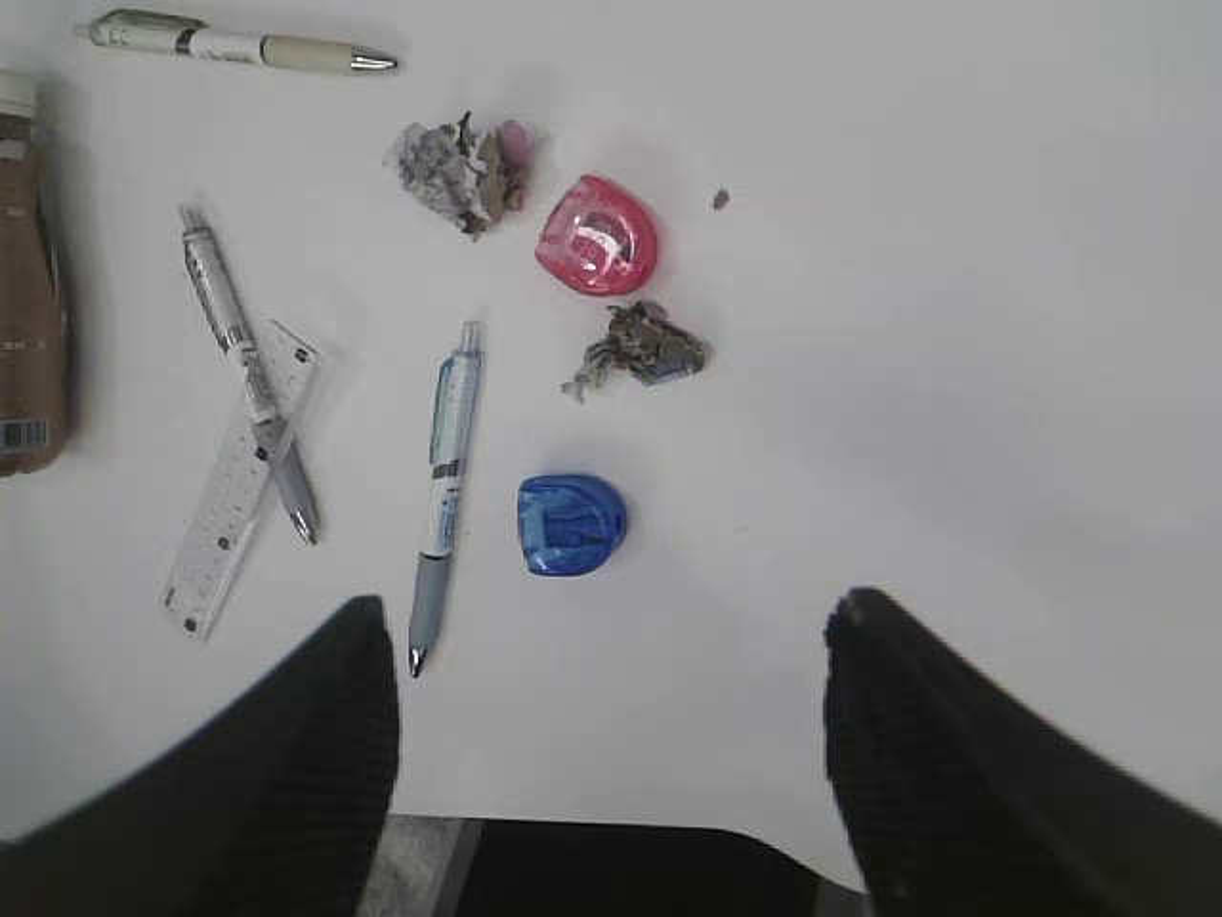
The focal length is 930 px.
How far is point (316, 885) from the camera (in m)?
0.091
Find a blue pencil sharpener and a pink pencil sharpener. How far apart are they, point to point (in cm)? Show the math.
Blue pencil sharpener: pixel (569, 514), depth ~ 34.8 cm
Pink pencil sharpener: pixel (596, 247), depth ~ 32.8 cm
Gap across the image ~ 9.6 cm
Depth gap = 34.8 - 32.8 = 2.0 cm
Distance = sqrt(gap across the image**2 + depth gap**2) = sqrt(9.6**2 + 2.0**2) = 9.8 cm
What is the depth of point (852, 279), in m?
0.320
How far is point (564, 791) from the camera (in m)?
0.386
